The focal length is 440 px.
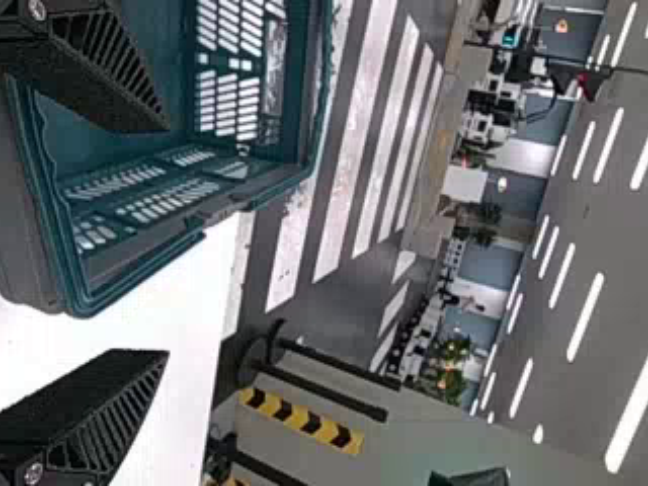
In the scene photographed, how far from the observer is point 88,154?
386 mm

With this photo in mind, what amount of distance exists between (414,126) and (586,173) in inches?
199.50

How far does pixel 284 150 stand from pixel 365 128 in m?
3.17

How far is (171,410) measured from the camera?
63.2cm

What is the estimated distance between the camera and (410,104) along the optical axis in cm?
464.1

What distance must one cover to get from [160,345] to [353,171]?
3067 millimetres

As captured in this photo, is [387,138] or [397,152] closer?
[387,138]

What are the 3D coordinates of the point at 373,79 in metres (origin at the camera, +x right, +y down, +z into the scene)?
(0.381, -1.257, 3.367)

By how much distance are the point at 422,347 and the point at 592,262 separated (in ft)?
14.10

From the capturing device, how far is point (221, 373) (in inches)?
95.54

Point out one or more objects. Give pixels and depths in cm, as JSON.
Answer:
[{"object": "crate", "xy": [25, 203], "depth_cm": 20.2}]

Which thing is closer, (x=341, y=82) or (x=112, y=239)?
(x=112, y=239)

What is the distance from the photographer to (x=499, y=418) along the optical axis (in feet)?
30.08

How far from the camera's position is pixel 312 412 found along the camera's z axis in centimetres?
267.0

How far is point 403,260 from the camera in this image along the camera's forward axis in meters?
7.34

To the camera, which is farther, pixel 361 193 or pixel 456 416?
pixel 361 193

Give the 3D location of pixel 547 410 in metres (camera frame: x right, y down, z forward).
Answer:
(3.171, 2.371, 6.189)

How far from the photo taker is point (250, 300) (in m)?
2.48
